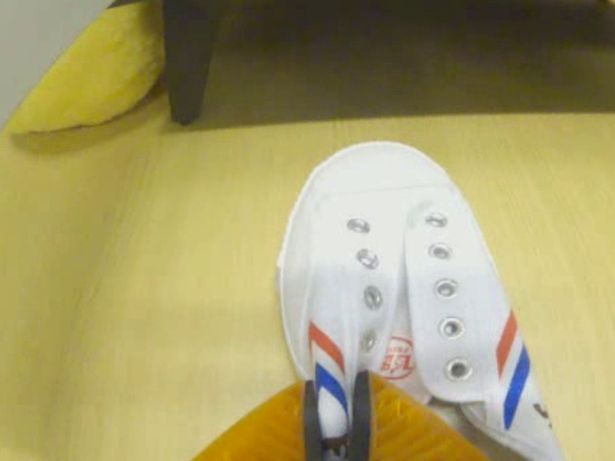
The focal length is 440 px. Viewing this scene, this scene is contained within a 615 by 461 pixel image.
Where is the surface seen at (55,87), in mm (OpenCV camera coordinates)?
(-183, -109, 251)

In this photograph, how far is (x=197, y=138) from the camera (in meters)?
0.273

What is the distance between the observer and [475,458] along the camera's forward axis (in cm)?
8.7

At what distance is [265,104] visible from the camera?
28.5 centimetres

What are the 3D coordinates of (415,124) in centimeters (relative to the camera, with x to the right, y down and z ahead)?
(6.8, -7.6, 25.7)

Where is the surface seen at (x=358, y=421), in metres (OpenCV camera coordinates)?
(0.013, 0.062, 0.110)

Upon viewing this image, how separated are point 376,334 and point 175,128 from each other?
215 millimetres

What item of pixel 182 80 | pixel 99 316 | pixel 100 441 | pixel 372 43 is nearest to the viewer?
pixel 100 441

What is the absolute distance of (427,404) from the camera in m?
0.139

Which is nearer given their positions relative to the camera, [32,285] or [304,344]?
[304,344]

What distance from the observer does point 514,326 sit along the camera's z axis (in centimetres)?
14.2

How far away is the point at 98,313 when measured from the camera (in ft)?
0.670

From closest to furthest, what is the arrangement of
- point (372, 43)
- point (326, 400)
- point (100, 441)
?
point (326, 400) < point (100, 441) < point (372, 43)

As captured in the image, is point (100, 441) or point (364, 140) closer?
point (100, 441)

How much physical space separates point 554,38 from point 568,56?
35 millimetres

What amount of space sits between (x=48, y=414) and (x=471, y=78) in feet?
1.196

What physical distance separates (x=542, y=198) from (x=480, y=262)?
8.9cm

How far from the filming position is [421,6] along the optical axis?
0.352 m

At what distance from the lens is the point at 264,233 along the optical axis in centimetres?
22.4

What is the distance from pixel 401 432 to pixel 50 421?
176 millimetres

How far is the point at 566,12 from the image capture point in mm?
333

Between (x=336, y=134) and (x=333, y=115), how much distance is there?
0.79 inches

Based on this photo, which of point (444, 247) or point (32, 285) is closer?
point (444, 247)
